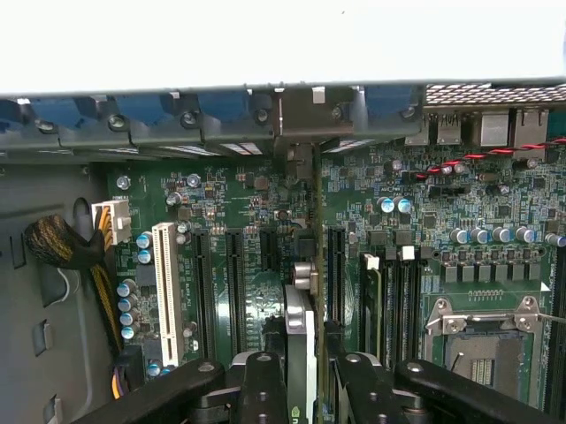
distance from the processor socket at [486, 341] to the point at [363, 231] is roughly 0.11 m
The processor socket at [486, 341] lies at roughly 0.22 m from the camera.
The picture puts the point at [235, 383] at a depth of 0.10 m.
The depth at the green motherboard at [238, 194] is 0.21 m.
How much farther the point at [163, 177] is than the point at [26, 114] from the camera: 0.11 m.
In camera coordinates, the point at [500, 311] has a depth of 0.22 m.
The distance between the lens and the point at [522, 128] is 0.18 m.
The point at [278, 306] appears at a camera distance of 0.22 m.
